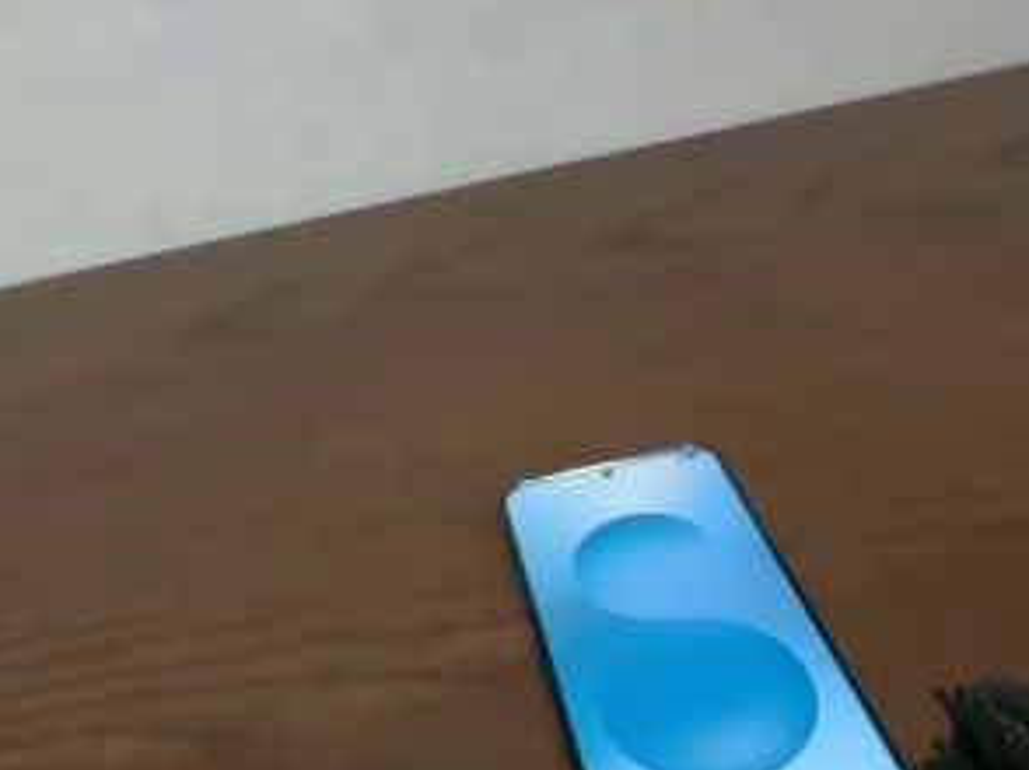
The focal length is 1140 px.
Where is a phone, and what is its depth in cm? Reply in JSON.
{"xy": [729, 747], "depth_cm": 27.6}
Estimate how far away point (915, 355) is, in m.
0.418
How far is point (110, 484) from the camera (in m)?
0.433
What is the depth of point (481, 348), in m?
0.475
